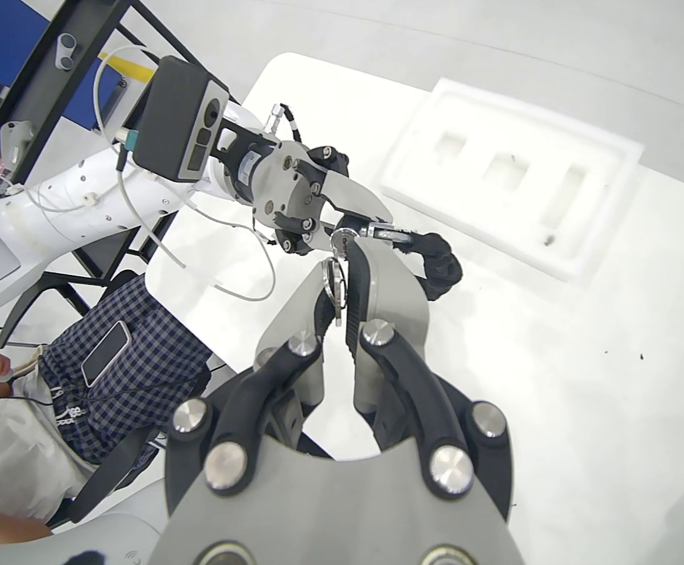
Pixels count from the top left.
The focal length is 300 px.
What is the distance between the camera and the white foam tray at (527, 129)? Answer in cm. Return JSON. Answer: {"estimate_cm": 40.5}
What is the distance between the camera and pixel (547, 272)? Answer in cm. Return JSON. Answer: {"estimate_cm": 40.9}
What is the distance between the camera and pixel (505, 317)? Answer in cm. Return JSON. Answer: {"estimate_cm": 42.3}
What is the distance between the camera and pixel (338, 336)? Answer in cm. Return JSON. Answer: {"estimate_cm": 49.3}
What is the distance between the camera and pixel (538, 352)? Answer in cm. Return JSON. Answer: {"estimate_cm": 40.6}
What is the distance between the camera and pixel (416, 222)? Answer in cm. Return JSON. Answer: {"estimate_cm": 47.8}
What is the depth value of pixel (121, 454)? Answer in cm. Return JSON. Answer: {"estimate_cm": 59.3}
